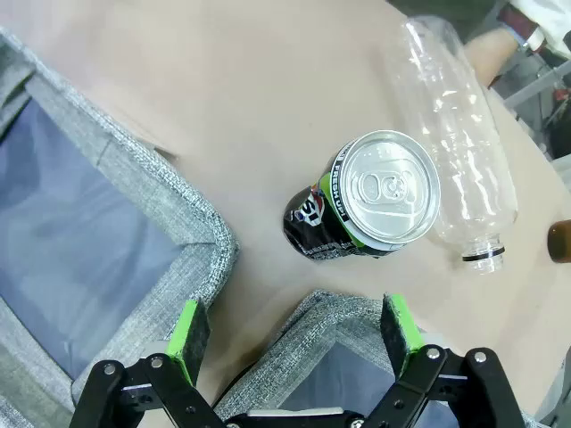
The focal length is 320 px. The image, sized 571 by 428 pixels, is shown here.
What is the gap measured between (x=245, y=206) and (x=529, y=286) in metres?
0.327

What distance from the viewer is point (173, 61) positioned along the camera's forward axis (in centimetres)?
26.6

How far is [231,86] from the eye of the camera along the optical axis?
271 mm

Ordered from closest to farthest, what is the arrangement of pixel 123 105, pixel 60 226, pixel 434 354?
pixel 434 354, pixel 60 226, pixel 123 105

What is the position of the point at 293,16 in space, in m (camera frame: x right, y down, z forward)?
(0.008, -0.213, 0.290)

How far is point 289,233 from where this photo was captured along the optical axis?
251 mm

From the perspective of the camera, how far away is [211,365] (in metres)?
0.239

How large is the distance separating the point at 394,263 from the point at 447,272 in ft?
0.194

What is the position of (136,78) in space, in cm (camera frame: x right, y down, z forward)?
(-13.9, -13.4, 25.9)

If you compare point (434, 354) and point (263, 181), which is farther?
point (263, 181)

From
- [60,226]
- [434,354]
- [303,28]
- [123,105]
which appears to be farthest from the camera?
[303,28]

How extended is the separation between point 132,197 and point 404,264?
0.772 feet

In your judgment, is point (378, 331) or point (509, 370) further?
point (509, 370)

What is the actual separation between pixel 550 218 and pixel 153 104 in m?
0.465

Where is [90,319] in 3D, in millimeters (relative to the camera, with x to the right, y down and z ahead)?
(-156, 78, 217)

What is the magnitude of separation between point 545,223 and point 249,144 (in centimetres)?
36.0

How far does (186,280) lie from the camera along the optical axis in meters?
0.223

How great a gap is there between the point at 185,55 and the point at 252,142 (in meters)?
0.112

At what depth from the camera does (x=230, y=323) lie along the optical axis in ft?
0.807

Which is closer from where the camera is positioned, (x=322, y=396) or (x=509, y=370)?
(x=322, y=396)

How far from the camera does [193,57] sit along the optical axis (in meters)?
0.269

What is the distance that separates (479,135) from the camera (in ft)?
0.934

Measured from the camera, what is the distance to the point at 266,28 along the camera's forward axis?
0.284 metres
